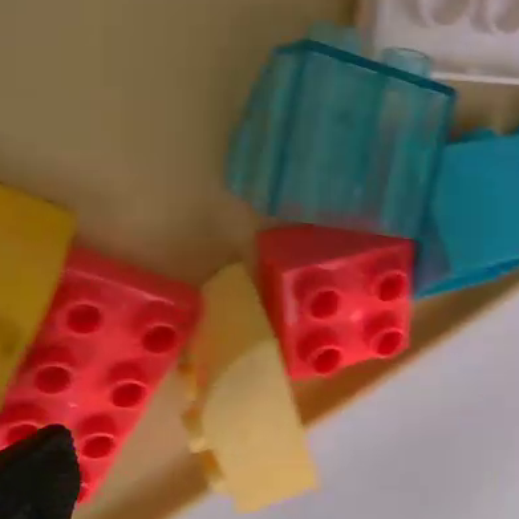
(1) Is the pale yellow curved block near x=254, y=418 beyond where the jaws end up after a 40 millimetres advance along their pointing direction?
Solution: no
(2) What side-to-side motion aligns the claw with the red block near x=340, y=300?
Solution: 3 millimetres to the right
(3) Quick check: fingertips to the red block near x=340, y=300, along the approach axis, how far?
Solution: around 33 millimetres
